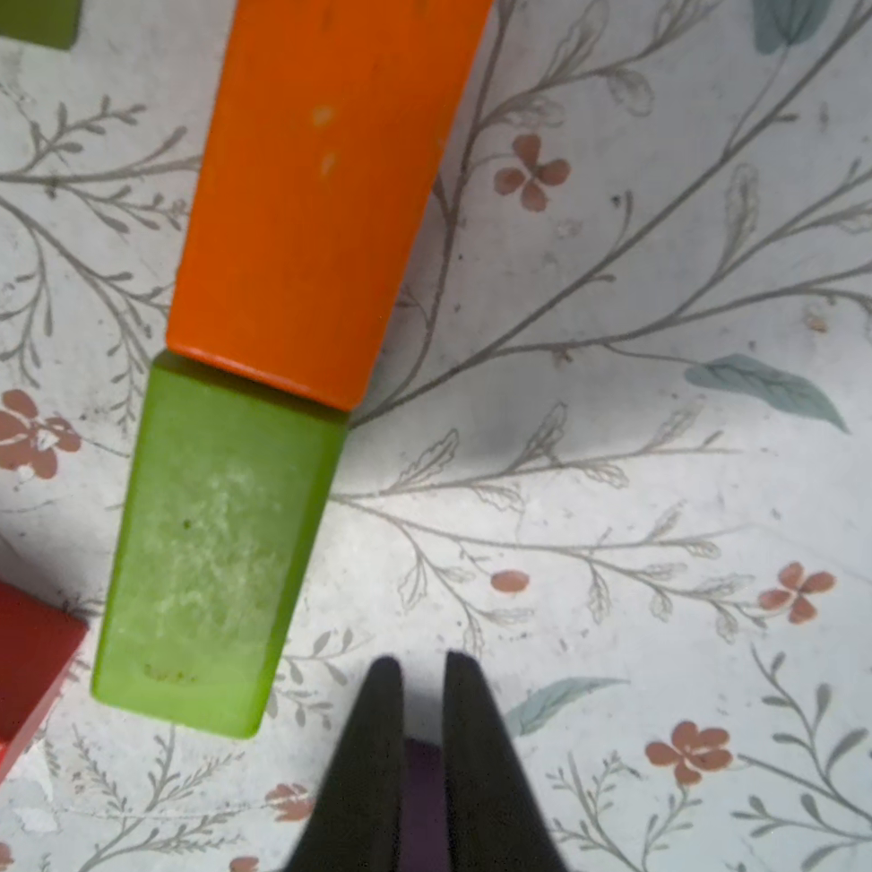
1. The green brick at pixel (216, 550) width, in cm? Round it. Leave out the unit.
3
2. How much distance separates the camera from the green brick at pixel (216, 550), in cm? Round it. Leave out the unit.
10
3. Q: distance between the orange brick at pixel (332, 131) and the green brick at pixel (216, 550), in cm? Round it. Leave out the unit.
6
